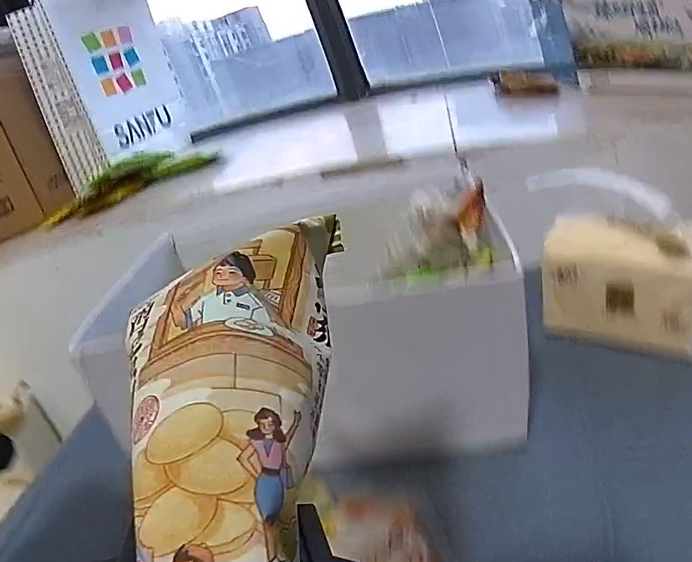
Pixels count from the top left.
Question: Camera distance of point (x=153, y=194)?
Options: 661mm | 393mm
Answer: 661mm

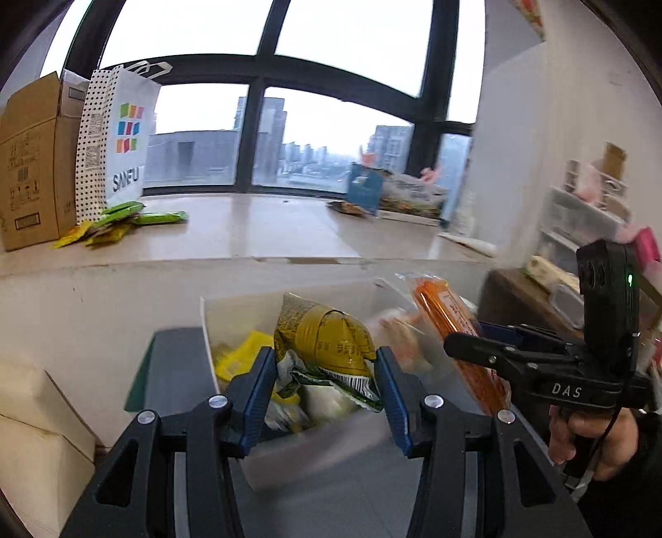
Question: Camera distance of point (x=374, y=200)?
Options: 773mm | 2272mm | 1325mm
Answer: 773mm

